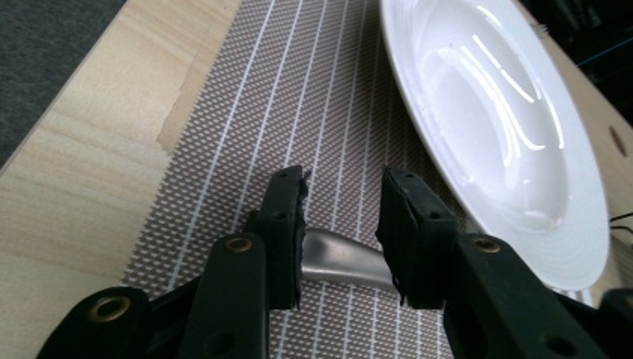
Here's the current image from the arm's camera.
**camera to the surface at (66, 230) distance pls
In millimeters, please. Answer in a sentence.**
The range from the camera to the surface at (66, 230) is 81 mm.

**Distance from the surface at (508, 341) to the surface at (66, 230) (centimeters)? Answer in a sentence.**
From the surface at (66, 230) to the surface at (508, 341) it is 9.8 cm.

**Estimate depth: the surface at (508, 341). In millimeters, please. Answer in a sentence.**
The estimated depth of the surface at (508, 341) from the camera is 49 mm.

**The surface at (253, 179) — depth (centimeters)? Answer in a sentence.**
The distance from the camera to the surface at (253, 179) is 11.6 cm.

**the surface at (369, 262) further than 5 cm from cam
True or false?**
true

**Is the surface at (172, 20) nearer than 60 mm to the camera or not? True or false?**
false

